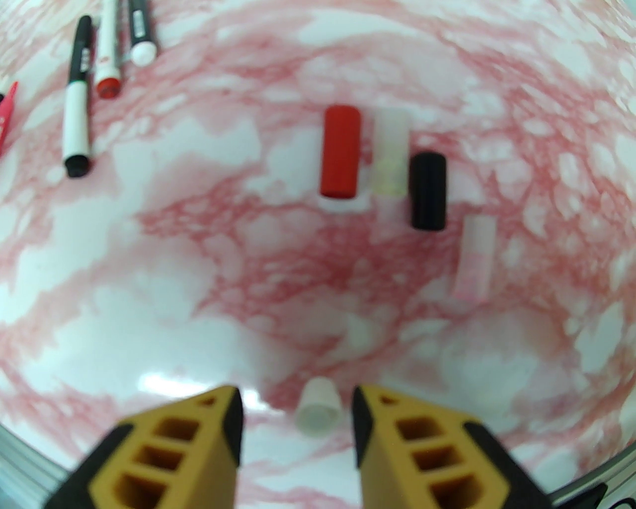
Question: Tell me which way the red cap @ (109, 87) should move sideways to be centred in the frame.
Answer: right

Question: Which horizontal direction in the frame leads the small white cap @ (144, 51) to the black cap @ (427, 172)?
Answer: right

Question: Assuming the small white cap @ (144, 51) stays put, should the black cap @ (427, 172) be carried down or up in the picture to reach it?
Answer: up

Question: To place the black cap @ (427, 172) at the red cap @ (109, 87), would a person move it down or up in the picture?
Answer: up

